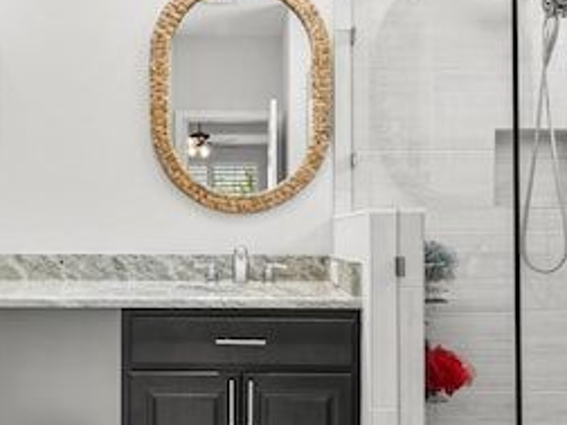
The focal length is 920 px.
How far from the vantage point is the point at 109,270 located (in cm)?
320

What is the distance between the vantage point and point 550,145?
1166 millimetres

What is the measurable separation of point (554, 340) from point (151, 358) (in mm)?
1544

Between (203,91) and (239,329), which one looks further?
(203,91)

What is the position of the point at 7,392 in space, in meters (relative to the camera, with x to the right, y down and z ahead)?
(-0.97, 0.64, 3.19)

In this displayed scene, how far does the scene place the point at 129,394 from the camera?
2.51m

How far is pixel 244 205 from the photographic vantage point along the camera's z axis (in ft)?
10.5

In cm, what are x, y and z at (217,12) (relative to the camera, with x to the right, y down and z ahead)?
(-24, -70, 324)

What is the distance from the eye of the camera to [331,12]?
3.26 m

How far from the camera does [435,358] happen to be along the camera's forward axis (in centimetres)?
186

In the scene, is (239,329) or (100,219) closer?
(239,329)

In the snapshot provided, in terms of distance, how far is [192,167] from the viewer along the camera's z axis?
321cm

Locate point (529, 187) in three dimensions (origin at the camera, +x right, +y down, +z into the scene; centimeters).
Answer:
(33, -3, 123)

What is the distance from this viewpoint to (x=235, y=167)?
3.22m

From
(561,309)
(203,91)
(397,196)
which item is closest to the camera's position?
(561,309)

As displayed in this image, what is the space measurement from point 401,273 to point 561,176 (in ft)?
3.52

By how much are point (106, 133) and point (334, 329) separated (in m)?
1.19

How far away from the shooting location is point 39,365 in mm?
3203

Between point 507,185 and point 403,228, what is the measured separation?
0.80 metres

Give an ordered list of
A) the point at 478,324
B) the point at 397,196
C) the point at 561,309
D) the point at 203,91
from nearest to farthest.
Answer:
the point at 561,309 < the point at 478,324 < the point at 397,196 < the point at 203,91

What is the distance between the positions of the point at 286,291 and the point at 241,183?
1.79 ft

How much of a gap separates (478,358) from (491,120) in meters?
0.41

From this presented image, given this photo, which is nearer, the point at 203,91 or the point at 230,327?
the point at 230,327
